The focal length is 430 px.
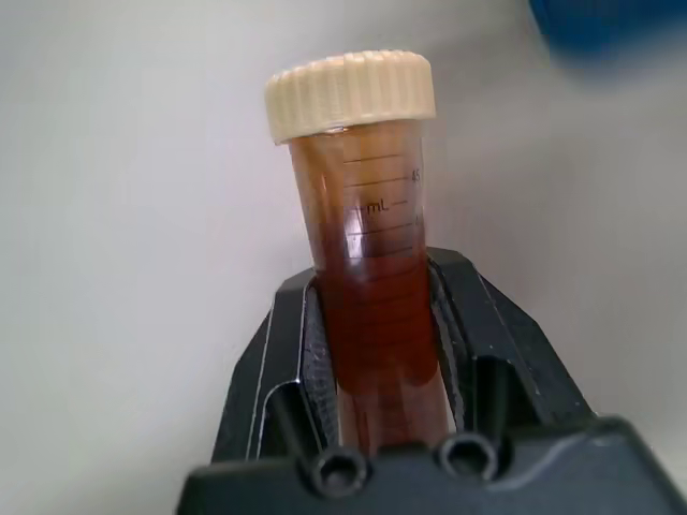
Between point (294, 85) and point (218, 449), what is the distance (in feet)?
0.186

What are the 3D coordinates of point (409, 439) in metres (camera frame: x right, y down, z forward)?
(0.014, 0.036, 0.084)

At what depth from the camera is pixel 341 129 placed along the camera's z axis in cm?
7.1

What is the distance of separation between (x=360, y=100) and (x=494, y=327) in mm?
42

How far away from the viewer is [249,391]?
6.3 centimetres

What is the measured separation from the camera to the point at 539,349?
62 mm

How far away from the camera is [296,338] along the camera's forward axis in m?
0.069

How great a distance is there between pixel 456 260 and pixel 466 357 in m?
0.024

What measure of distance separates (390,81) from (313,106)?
0.013 meters

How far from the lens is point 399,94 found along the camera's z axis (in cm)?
7.0

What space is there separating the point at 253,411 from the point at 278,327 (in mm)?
16

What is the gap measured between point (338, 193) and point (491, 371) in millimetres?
38

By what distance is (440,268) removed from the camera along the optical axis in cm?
7.9

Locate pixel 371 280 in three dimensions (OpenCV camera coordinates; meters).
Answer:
(0.006, 0.004, 0.077)

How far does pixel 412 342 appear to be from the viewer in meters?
0.080

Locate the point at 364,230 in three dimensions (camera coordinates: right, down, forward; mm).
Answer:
(5, -5, 75)

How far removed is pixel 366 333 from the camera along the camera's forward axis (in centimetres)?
7.9

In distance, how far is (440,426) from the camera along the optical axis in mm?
87
